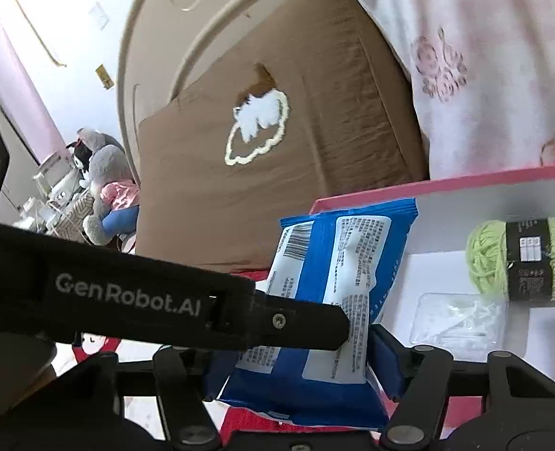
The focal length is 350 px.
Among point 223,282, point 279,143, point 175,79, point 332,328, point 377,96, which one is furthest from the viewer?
point 175,79

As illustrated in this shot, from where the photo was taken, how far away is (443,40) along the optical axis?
26.9 centimetres

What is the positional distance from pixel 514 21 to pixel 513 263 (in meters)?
0.216

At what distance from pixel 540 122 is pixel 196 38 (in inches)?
21.29

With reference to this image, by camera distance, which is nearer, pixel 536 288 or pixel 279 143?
pixel 536 288

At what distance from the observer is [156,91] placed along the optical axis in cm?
73.3

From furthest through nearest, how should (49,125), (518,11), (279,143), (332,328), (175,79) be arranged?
(49,125)
(175,79)
(279,143)
(518,11)
(332,328)

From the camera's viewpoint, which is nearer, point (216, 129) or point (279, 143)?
point (279, 143)

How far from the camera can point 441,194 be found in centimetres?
31.2

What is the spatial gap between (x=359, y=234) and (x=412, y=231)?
26.8cm

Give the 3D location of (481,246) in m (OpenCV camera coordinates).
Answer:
(0.179, 0.016, 0.276)

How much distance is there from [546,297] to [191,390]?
30.1 centimetres

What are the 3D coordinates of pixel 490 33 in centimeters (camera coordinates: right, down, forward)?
(18.2, -17.4, 23.8)

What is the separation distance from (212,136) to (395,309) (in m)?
0.374

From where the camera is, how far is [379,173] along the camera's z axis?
0.380 metres

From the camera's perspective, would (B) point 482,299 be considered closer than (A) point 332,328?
No

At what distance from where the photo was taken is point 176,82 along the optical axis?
2.207ft

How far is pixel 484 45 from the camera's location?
0.806 ft

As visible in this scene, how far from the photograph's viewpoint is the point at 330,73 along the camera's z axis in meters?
0.370

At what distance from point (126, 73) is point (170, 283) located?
84.7 centimetres

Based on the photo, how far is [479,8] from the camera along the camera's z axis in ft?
0.757

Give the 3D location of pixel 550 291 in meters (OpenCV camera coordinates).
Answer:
(0.230, 0.052, 0.230)

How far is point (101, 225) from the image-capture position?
1.105m
